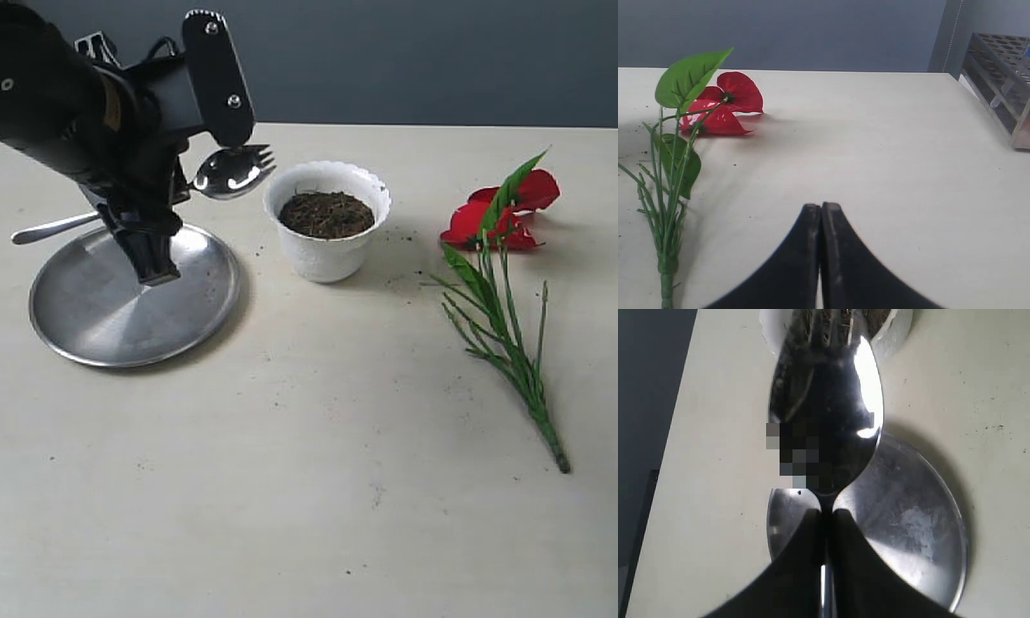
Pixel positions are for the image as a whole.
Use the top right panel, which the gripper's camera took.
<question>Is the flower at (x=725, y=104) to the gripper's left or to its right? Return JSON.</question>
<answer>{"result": "left"}</answer>
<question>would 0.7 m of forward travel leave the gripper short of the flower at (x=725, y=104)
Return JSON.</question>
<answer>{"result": false}</answer>
